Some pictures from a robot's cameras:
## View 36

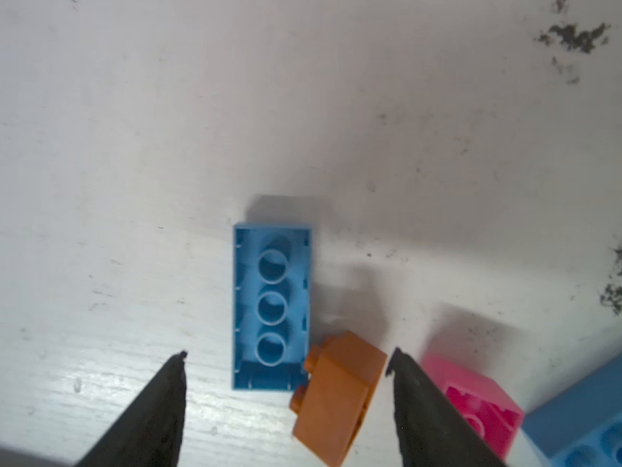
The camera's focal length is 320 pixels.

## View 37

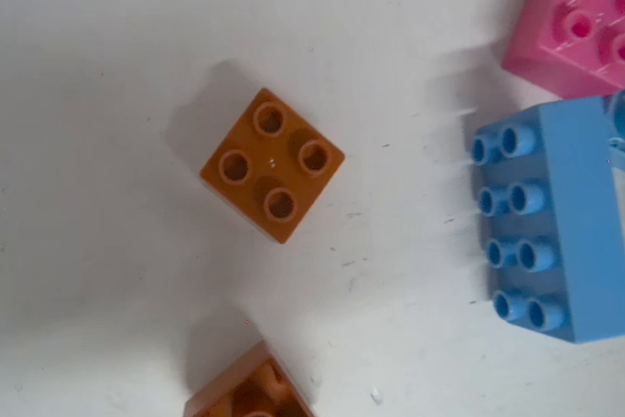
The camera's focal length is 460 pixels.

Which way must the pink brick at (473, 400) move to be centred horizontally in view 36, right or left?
left
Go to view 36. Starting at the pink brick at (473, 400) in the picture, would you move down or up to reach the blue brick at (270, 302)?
up
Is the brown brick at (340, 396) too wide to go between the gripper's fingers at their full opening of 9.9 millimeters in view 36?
yes
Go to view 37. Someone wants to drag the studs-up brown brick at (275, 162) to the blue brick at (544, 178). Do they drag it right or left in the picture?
right
